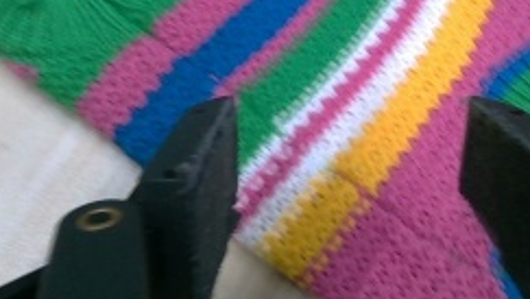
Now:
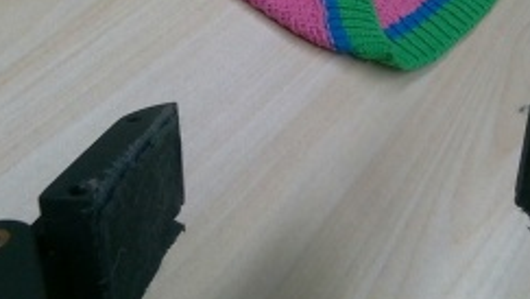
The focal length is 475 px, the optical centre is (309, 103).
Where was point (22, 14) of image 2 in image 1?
out of view
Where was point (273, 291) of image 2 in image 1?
out of view
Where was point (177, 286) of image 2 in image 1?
out of view
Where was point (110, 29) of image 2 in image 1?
hidden
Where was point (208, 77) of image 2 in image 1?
out of view
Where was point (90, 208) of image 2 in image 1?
on the gripper
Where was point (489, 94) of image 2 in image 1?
out of view
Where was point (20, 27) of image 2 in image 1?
out of view
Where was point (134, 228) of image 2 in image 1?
on the gripper
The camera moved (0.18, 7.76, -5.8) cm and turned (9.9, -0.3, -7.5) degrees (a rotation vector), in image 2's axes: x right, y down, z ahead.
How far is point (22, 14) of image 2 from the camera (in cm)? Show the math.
Match in image 1: out of view, so can't triangulate
Depth by eye ≈ 16.8 cm
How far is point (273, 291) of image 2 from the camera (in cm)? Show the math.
Match in image 1: out of view, so can't triangulate
Depth by eye ≈ 13.9 cm
